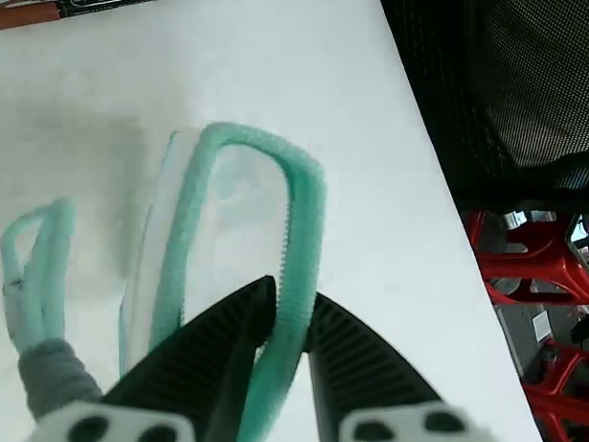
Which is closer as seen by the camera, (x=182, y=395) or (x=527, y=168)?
(x=182, y=395)

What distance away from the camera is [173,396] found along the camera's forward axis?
82 millimetres

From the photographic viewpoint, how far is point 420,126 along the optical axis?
469 millimetres

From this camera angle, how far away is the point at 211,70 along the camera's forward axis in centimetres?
35.2

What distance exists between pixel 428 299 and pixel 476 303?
3.03 inches

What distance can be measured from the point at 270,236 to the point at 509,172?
0.46 metres

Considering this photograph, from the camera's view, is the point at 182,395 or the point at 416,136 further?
the point at 416,136

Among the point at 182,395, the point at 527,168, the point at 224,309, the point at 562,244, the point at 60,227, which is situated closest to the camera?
the point at 182,395

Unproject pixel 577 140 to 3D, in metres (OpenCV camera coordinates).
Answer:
(0.362, -0.103, 0.549)

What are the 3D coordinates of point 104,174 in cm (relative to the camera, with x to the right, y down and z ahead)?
(-13.4, -3.3, 30.9)

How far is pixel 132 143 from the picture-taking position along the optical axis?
0.32 metres

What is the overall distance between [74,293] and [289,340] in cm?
22.9

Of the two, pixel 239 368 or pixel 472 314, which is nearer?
pixel 239 368

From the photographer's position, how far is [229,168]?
0.35m

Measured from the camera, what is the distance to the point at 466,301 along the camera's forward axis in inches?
19.24

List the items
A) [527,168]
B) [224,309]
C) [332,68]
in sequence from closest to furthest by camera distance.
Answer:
[224,309]
[332,68]
[527,168]

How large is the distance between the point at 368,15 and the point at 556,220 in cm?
101.7

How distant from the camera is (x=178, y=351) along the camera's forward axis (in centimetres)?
9.6

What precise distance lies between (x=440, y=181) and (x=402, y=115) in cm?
8.6

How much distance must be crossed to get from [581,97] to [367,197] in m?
0.31

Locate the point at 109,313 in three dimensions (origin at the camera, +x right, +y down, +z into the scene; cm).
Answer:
(-12.9, 6.4, 30.6)

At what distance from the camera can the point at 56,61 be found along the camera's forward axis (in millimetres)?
298

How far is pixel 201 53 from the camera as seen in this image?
0.35 metres
